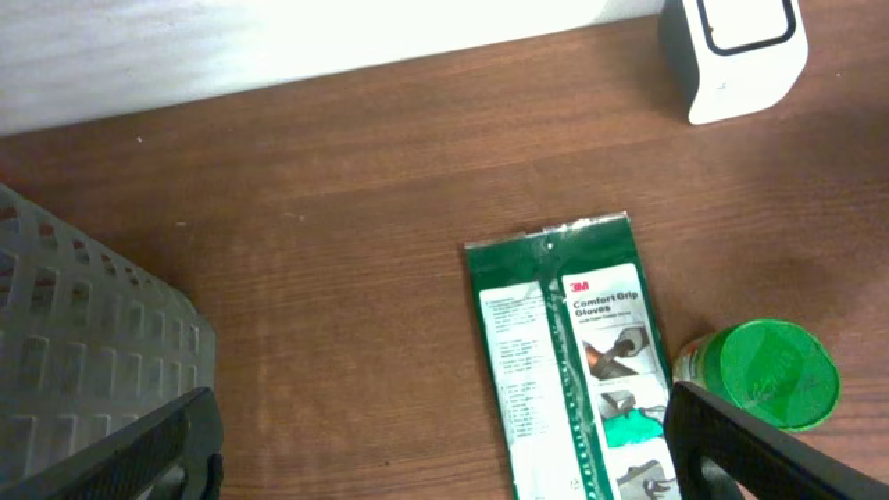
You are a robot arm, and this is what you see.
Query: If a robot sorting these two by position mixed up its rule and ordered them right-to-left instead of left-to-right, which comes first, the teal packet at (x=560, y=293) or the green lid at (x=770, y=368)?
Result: the green lid
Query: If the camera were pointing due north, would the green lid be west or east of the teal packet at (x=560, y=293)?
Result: east
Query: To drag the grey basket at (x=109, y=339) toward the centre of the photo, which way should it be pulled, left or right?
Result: right
